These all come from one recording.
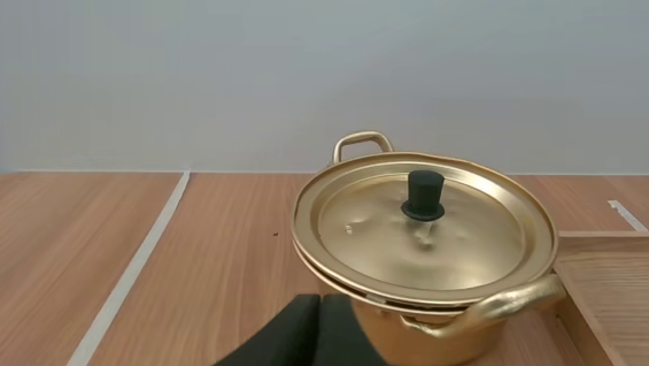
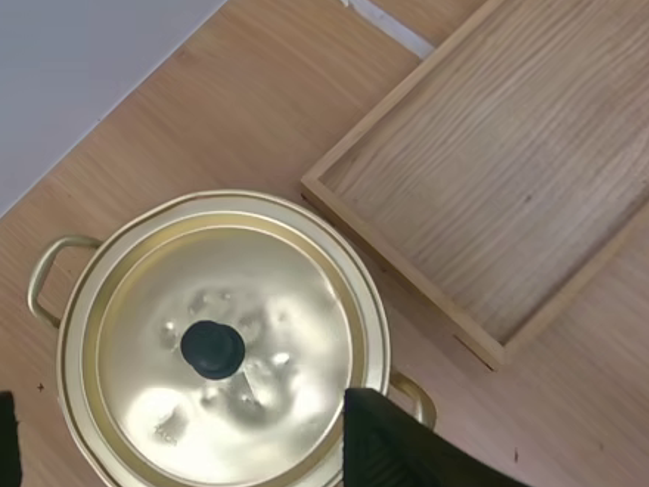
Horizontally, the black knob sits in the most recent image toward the left.
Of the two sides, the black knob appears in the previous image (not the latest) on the right.
